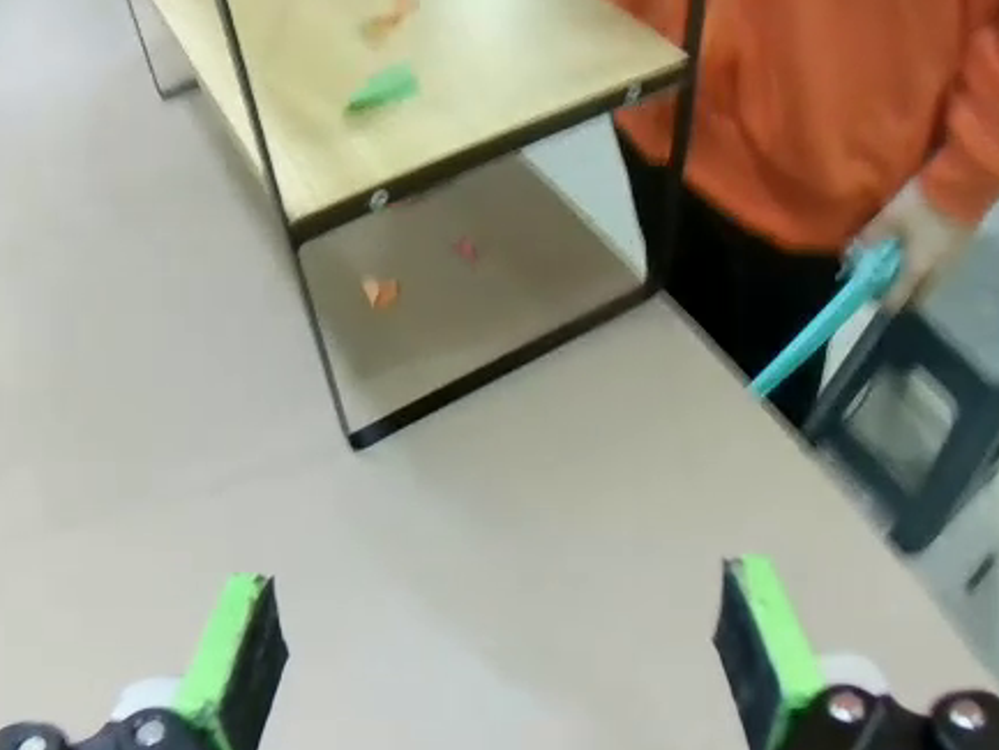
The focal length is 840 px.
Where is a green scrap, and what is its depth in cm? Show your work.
Location: (393, 84)
Opposite edges: (354, 96), (416, 78)
Size in the image = √((416 - 354)² + (96 - 78)²) = 65 px
Actual size ≈ 3.0 cm
Distance from the camera = focal length × actual size / size in the image = 840 × 3.0 / 65 = 38.8 cm
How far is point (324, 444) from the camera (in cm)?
44.3
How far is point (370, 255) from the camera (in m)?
0.529
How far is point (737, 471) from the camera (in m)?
0.411
